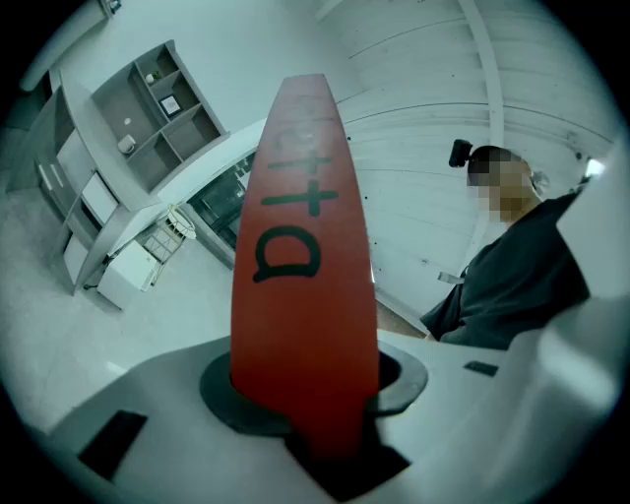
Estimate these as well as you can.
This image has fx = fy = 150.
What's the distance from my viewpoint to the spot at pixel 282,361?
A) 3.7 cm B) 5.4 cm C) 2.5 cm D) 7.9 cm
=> B
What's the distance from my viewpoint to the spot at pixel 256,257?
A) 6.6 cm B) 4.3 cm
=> A
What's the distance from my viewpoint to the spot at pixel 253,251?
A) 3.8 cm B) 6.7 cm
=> B
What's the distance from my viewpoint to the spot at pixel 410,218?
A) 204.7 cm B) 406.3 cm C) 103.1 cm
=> A
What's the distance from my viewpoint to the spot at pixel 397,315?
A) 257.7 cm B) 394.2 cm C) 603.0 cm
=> B
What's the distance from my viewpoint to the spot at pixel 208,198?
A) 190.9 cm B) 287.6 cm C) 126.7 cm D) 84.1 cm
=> B
